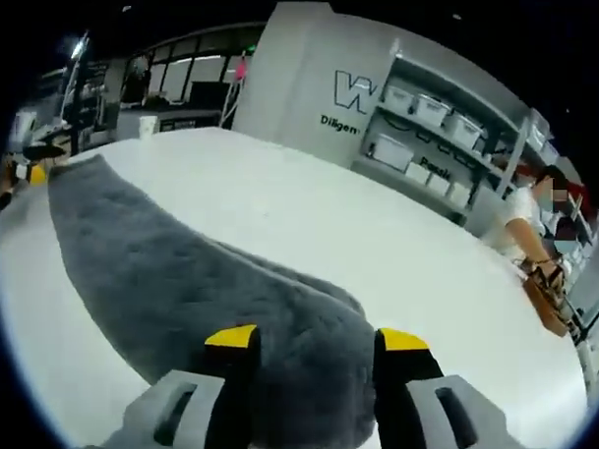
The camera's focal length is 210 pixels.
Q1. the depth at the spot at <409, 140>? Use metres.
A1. 2.030

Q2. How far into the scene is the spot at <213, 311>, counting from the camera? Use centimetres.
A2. 15.7

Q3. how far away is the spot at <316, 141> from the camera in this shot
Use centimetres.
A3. 244.1

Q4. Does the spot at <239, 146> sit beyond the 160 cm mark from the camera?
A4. No.

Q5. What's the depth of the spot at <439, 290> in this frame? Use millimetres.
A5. 284

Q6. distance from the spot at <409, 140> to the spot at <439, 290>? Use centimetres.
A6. 230.6

